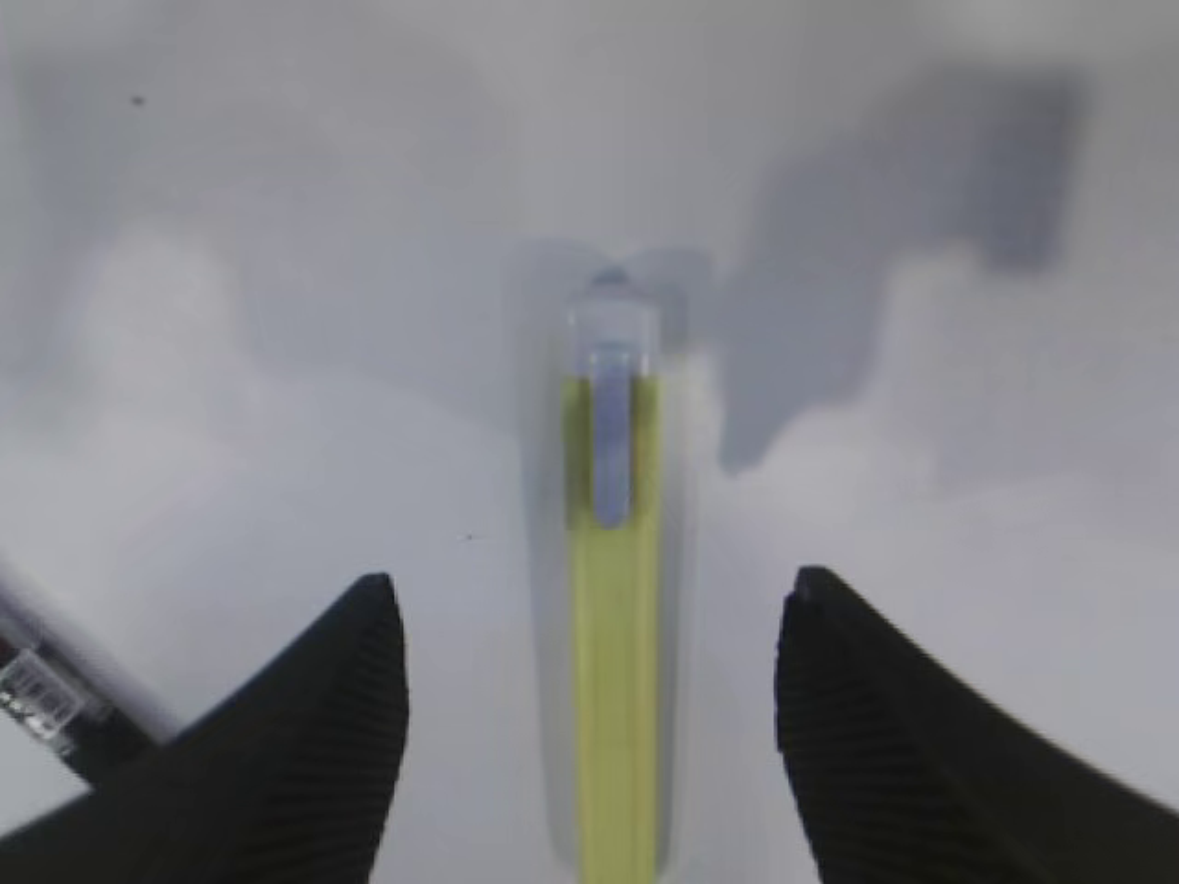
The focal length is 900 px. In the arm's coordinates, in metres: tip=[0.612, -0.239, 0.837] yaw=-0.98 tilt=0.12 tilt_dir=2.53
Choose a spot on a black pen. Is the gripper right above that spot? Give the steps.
Black pen: pixel (48, 691)
Where the gripper would land: (597, 500)
Error right in the image ≈ -0.101 m
Error up in the image ≈ -0.045 m
Image right, in the arm's axes = (cos(yaw), sin(yaw)) = (cos(-0.98), sin(-0.98)) = (0.557, -0.830)
Image up, in the arm's axes = (-sin(yaw), cos(yaw)) = (0.830, 0.557)
Move = error right * image right + error up * image up = -0.101 * (0.557, -0.830) + (-0.045) * (0.830, 0.557) = (-0.094, 0.059) m
Target = tip + move = (0.612, -0.239) + (-0.094, 0.059) = (0.518, -0.180) m
Distance to move = sqrt((-0.094)^2 + 0.059^2) = 0.111 m
Lined up (within 0.02 m)? 0.111 >= 0.02, so no
